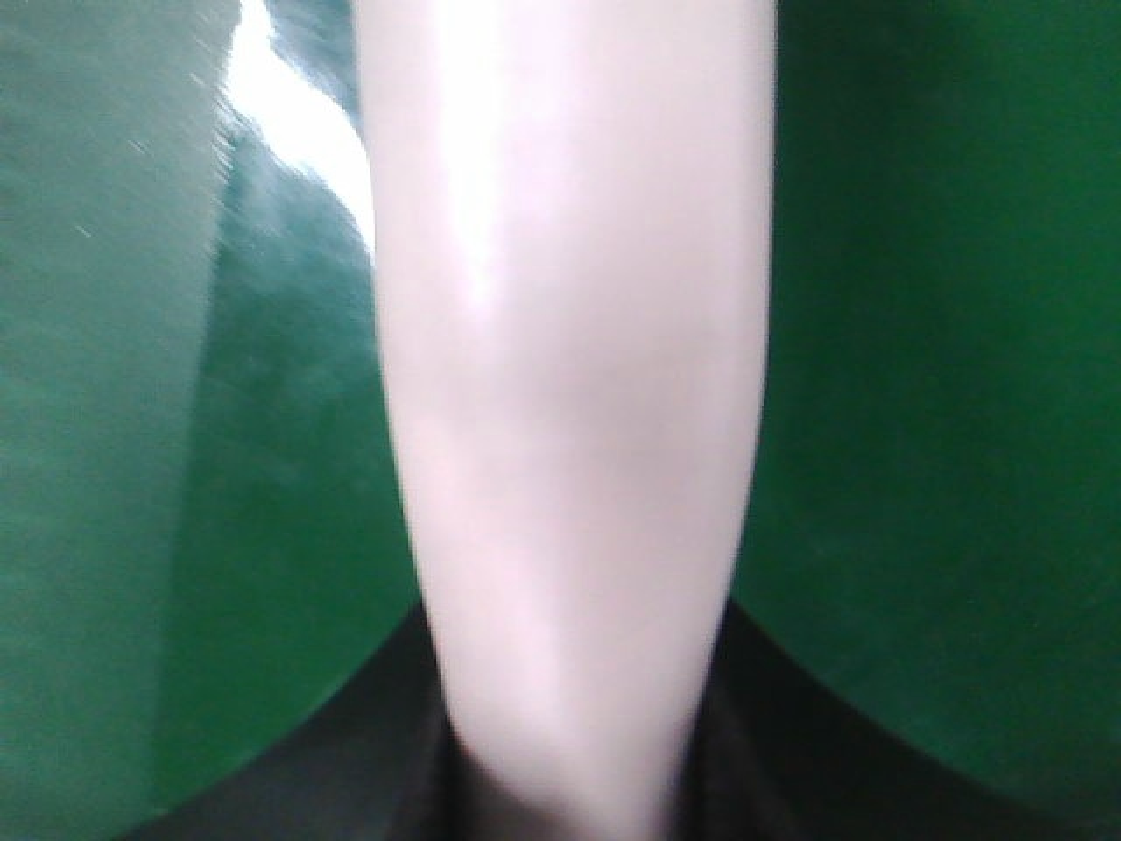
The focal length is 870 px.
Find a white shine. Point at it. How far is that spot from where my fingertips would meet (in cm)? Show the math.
Where the fingertips would meet: at (562, 608), depth ≈ 12.0 cm
White shine: at (289, 106), depth ≈ 24.7 cm
Ahead = object depth - fingertip depth = 24.7 - 12.0 = 12.7 cm
Right of the fingertips ≈ -7.7 cm
Down from the fingertips ≈ -11.1 cm
Distance = √(ahead² + right² + down²) = √(12.7² + (-7.7)² + (-11.1)²) = 18.5 cm
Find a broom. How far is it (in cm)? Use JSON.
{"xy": [570, 388], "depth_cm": 7.7}
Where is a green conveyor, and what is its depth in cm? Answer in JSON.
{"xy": [929, 351], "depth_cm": 23.4}
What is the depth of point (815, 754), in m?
0.07
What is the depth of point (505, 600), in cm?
8.0
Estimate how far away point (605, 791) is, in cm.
7.7
